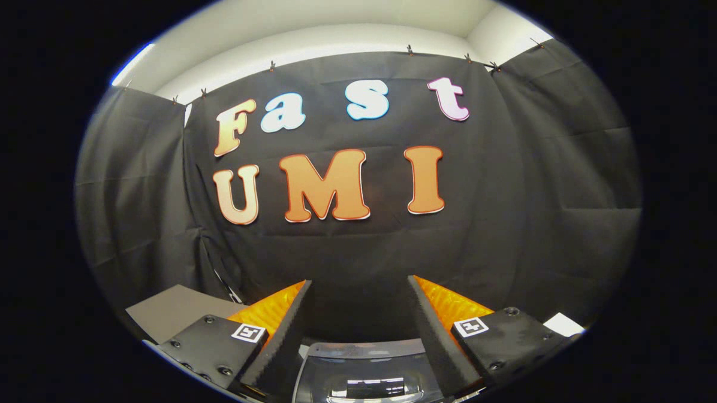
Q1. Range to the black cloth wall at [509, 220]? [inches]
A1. around 30.6 inches

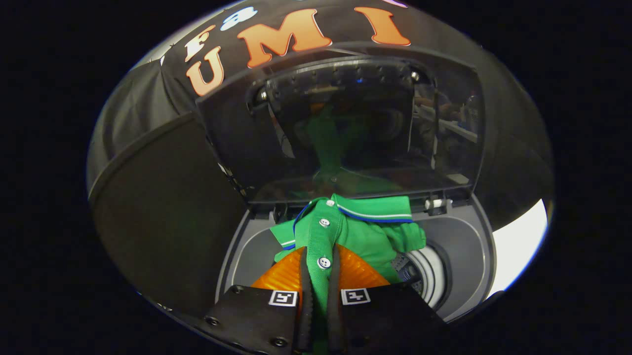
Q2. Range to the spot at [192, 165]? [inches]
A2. around 9.0 inches

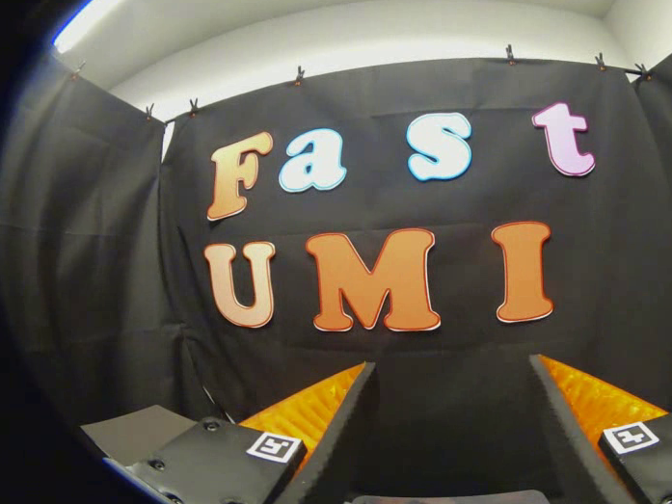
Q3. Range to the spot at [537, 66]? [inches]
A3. around 35.6 inches

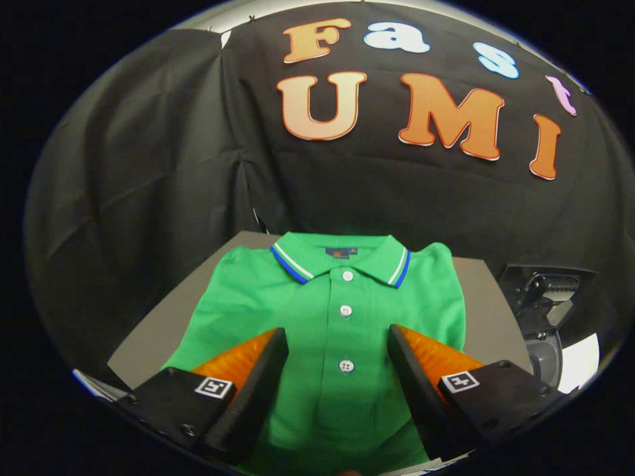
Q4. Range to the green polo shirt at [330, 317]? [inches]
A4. around 6.0 inches

